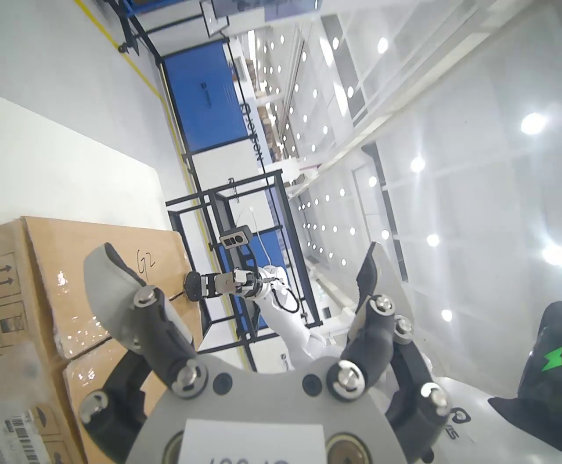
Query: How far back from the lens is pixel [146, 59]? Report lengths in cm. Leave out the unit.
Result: 259.0
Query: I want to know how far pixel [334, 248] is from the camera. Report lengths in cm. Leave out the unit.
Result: 654.7
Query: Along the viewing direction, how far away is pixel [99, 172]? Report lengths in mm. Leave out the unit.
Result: 473
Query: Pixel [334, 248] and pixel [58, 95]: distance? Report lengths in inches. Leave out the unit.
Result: 254.5
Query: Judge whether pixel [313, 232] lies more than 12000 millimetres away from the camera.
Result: No.
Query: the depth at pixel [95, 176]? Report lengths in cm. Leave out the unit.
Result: 46.0
